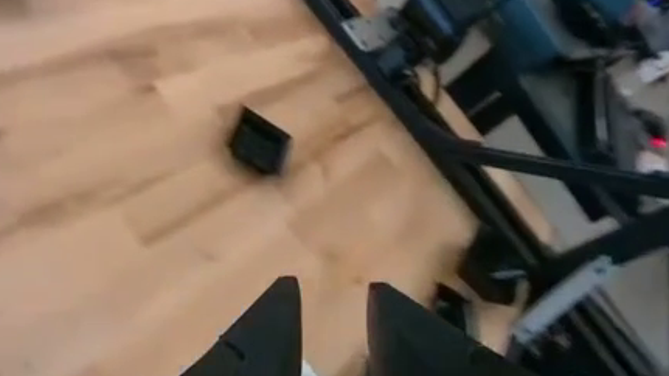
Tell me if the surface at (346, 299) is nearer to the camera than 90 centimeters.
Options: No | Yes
Yes

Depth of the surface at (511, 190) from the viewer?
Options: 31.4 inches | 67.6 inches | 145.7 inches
31.4 inches

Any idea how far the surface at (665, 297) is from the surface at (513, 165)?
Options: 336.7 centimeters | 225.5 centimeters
336.7 centimeters

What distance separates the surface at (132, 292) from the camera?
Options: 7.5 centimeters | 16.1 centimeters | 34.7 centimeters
34.7 centimeters

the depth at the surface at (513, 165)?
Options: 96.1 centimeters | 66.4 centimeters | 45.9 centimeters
66.4 centimeters

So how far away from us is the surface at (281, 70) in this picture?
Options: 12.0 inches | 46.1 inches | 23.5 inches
23.5 inches

